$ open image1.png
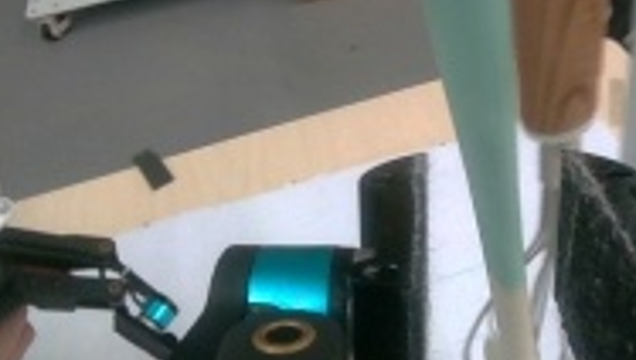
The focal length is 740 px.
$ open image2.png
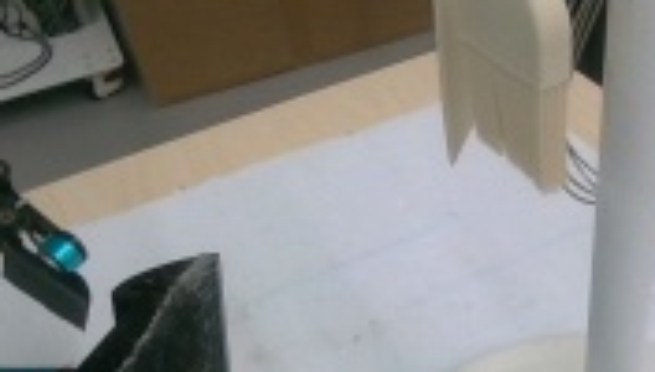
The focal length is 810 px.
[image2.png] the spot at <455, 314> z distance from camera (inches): 17.4
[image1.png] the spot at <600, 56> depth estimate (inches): 6.1
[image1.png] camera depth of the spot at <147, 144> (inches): 67.0
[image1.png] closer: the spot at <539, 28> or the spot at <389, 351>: spot at <389, 351>
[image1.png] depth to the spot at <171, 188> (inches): 26.1
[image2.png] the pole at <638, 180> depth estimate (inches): 8.0
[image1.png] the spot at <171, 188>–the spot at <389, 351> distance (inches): 23.4
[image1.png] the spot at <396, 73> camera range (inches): 66.6
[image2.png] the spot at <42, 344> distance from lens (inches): 18.9
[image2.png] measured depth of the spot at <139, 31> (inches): 73.9
